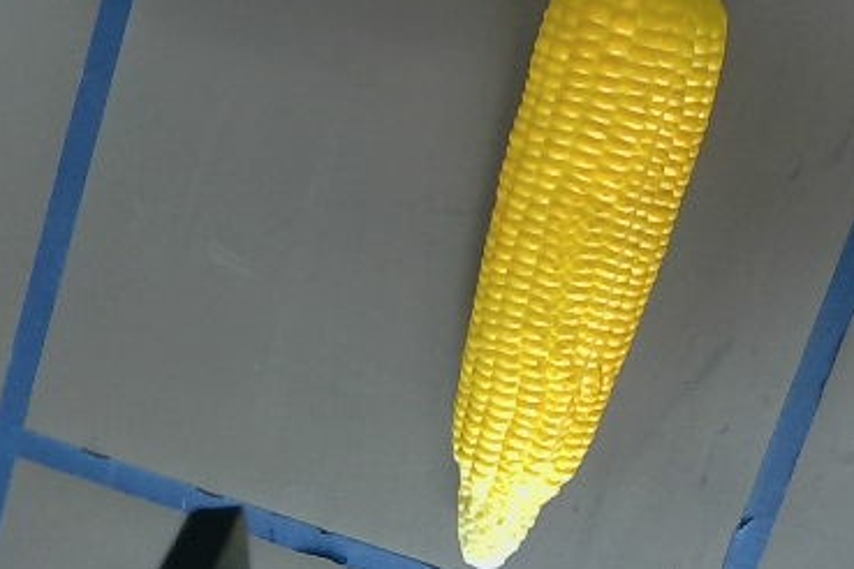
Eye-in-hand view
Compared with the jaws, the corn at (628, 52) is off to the right.
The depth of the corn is 27 centimetres.
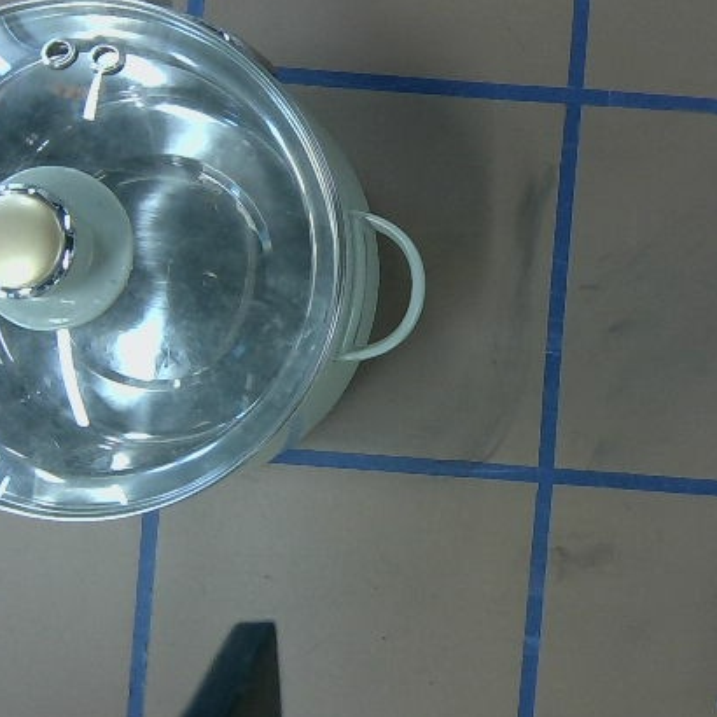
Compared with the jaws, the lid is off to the left.
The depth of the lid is 34 centimetres.
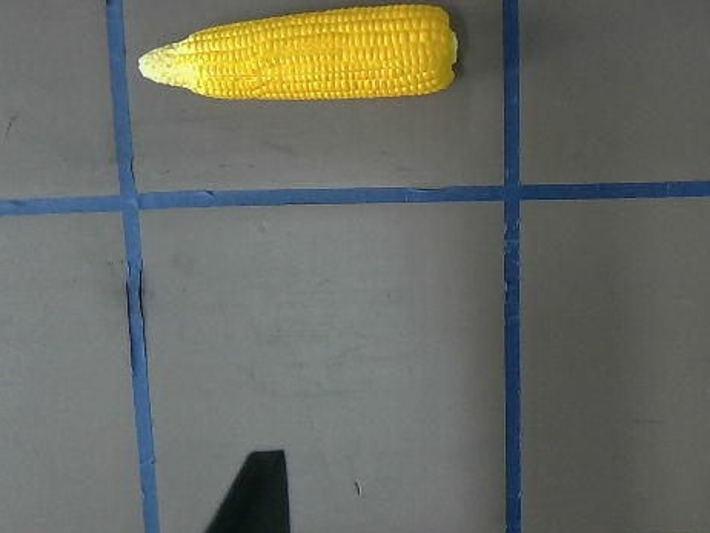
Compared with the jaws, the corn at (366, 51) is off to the left.
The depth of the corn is 39 centimetres.
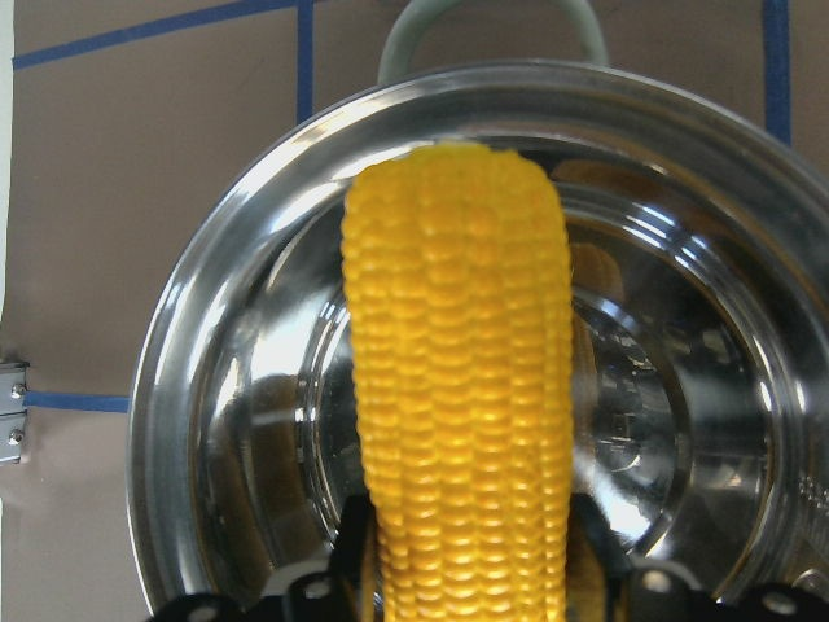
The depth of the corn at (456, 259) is 13 centimetres.
